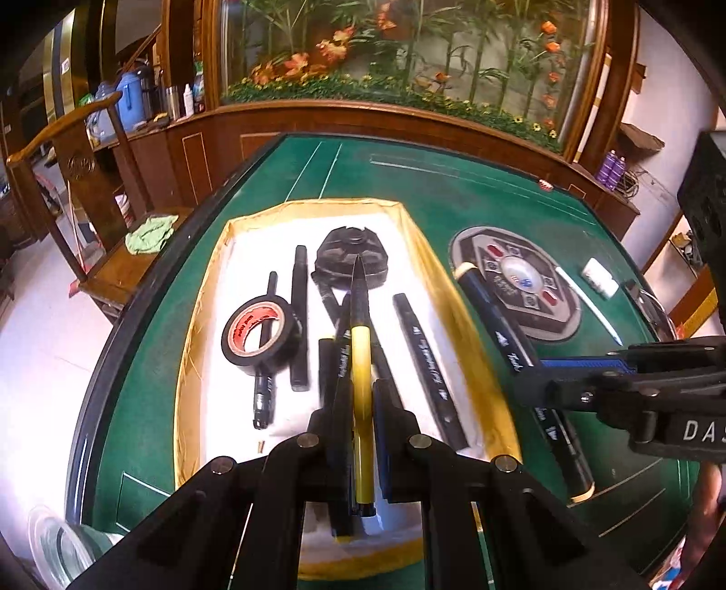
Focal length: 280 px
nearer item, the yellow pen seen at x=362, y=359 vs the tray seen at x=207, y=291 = yellow pen
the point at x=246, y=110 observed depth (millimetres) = 940
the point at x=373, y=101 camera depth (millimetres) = 970
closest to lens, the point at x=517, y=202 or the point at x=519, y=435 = point at x=519, y=435
